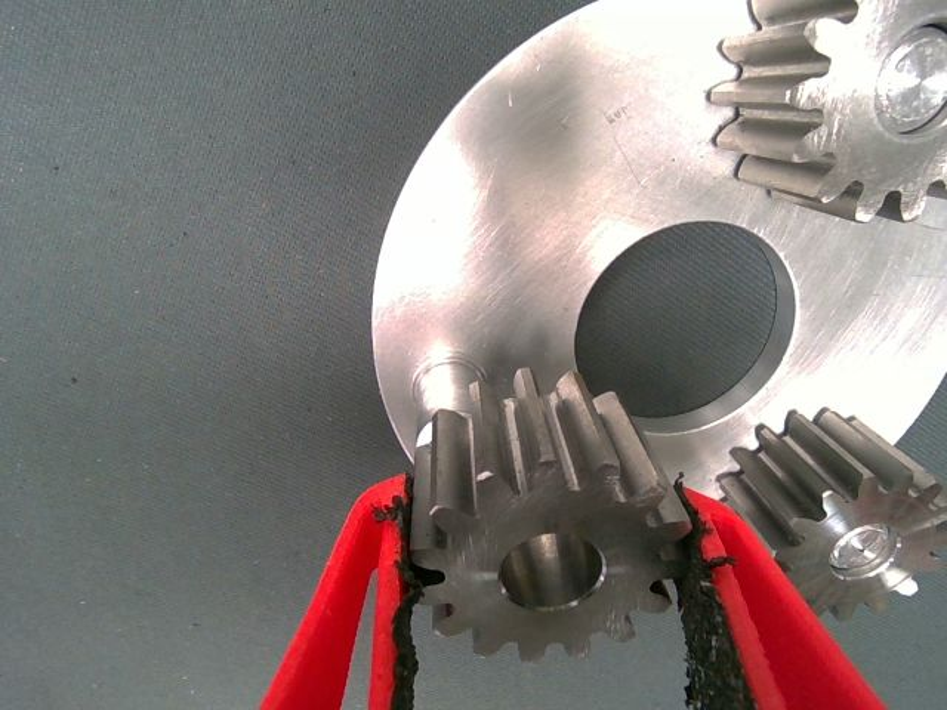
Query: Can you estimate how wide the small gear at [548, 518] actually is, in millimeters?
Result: The small gear at [548, 518]: about 39mm.
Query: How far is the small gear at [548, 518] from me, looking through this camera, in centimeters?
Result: I'd say 8.0cm.
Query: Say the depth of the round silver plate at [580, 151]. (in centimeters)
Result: The depth is 10.7cm.
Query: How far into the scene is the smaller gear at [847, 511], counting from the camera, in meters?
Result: It's about 0.114m away.
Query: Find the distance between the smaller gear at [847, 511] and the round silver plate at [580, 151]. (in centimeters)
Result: Around 8.8cm.
